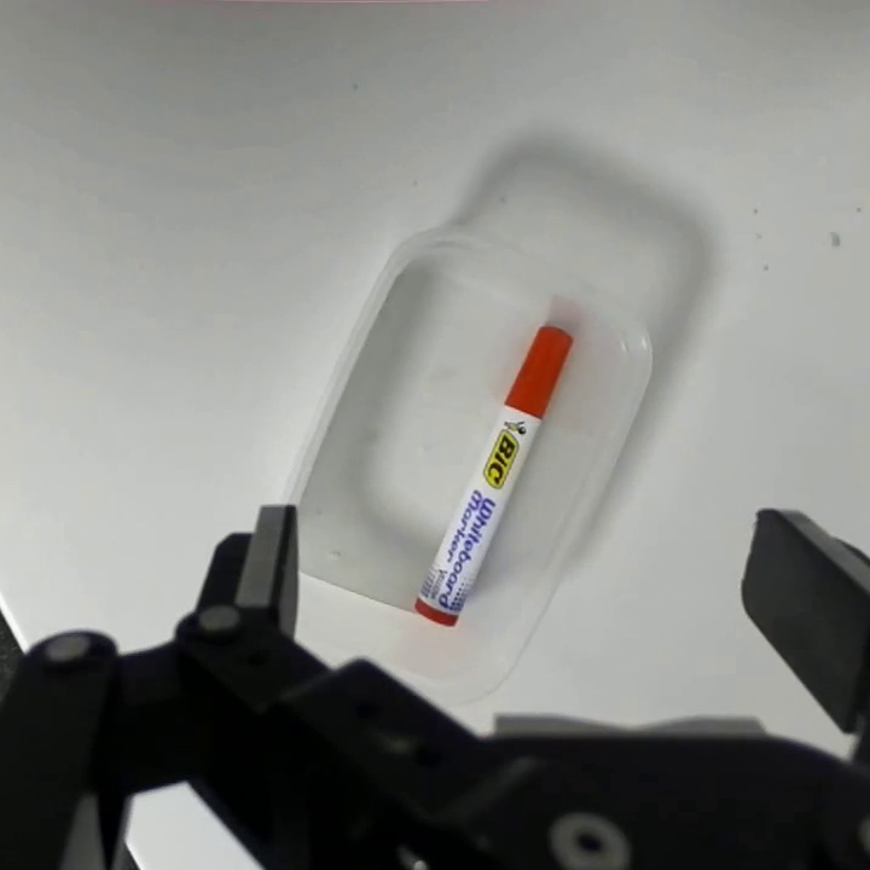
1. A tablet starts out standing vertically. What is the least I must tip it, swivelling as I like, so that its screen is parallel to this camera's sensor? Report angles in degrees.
~73 degrees
